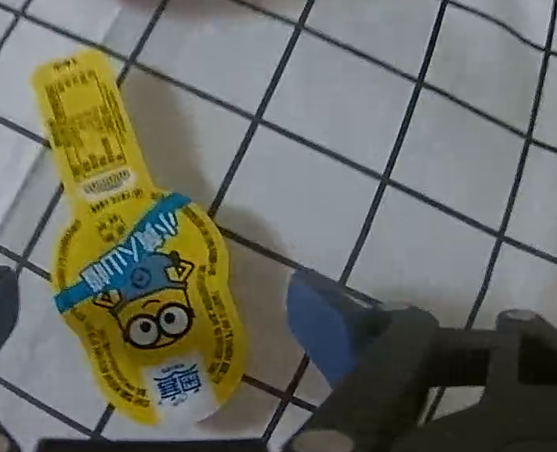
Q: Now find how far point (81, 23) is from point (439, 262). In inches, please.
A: 5.8
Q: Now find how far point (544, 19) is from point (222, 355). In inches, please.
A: 7.0
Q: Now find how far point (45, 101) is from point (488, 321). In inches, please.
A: 6.5
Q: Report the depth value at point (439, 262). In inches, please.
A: 7.5
